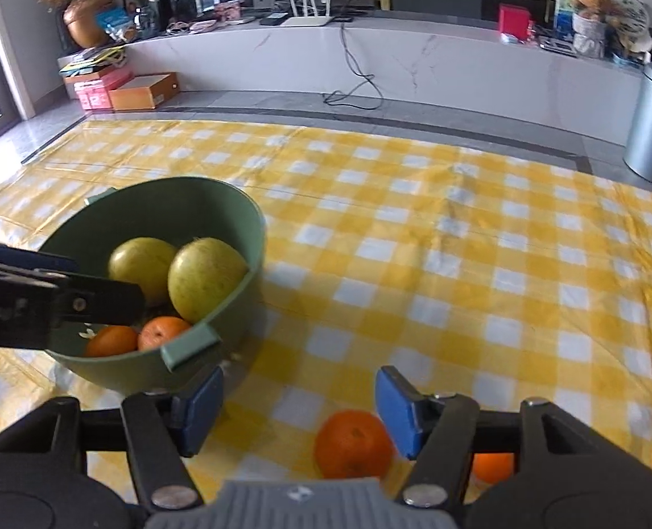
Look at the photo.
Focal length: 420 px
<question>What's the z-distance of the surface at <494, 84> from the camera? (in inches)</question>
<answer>It's roughly 57.5in from the lens.</answer>
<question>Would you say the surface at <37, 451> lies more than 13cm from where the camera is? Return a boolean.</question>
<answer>False</answer>
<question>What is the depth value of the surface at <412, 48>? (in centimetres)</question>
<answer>149.3cm.</answer>
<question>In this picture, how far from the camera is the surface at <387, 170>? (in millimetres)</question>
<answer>491mm or so.</answer>
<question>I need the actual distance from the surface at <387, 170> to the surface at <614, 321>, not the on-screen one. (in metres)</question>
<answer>I get 0.301m.</answer>
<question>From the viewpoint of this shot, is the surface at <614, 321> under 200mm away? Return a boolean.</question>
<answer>False</answer>
